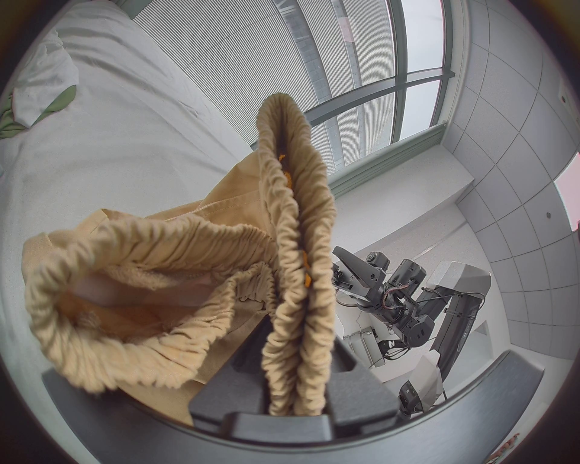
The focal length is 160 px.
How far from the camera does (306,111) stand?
1123 millimetres

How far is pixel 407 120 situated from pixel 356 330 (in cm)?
297.7

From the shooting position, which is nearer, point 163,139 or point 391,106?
point 163,139

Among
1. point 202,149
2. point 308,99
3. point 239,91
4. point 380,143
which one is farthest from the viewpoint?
point 380,143

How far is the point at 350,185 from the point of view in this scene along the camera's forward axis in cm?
189.5

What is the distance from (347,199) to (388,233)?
2.247ft

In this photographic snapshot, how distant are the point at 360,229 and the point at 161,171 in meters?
1.966

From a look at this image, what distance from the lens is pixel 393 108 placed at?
4.008 feet

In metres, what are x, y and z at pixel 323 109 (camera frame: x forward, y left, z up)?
(1.087, -0.285, 1.023)

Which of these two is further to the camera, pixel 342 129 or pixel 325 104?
pixel 342 129

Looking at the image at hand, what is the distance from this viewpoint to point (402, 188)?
176.3 cm

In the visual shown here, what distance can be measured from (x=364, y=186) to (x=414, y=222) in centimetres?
81.7

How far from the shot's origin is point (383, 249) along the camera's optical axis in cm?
189.2

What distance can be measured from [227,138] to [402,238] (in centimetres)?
226.2

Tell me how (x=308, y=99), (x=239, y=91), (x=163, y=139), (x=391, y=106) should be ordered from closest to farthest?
(x=163, y=139) < (x=239, y=91) < (x=308, y=99) < (x=391, y=106)

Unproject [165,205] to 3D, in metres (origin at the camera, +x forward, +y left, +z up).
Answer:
(0.211, 0.202, 0.044)

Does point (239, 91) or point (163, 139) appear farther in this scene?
point (239, 91)

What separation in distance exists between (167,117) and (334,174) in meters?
1.727

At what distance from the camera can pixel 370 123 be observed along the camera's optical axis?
1313 millimetres

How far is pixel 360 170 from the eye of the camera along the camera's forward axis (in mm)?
1718

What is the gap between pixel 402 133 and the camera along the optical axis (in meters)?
1.549

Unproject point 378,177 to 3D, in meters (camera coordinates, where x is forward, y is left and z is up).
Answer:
(1.916, -1.223, 0.751)

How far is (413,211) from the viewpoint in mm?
1653
